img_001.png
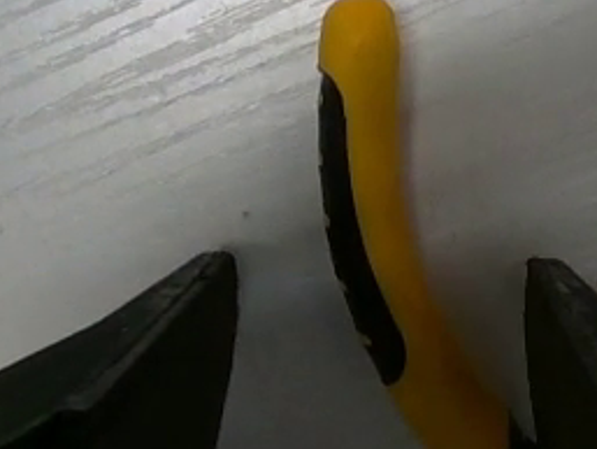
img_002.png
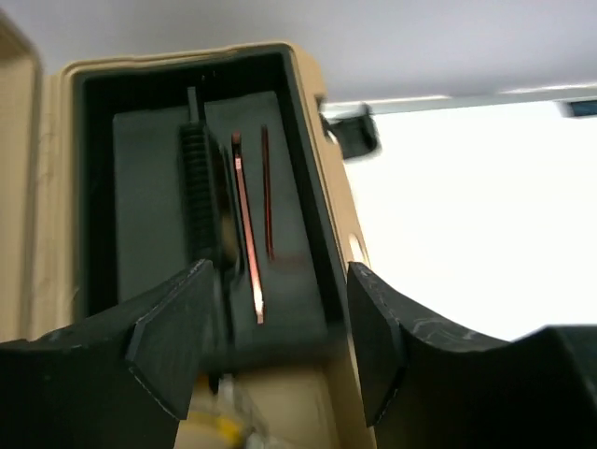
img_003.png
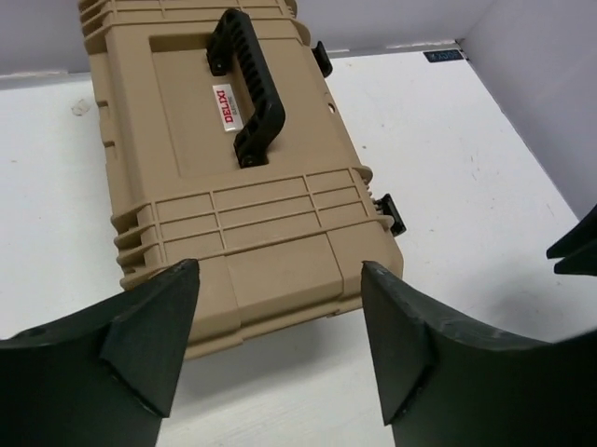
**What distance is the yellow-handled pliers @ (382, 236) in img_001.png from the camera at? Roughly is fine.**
Somewhere near 5 inches.

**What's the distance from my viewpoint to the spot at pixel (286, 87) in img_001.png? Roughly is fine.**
That's 6 inches.

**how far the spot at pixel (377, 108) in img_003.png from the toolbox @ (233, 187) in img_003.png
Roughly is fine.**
Around 20 inches.

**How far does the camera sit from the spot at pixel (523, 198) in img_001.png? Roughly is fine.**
About 6 inches.

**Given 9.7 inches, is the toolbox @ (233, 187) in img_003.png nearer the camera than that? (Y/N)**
N

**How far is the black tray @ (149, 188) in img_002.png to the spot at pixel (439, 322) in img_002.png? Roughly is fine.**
I'd say 13 inches.

